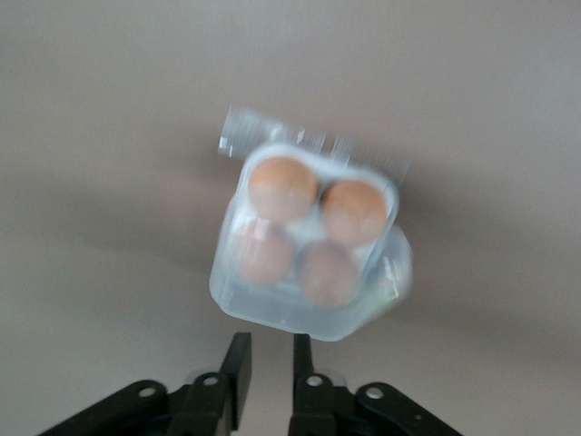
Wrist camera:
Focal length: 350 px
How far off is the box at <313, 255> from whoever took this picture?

23.3 cm.

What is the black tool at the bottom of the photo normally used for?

Gripping objects

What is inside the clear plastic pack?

Brown eggs

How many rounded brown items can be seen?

Four

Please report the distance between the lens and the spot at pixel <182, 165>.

24.9 cm.

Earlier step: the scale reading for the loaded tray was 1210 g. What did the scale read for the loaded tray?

1210 g

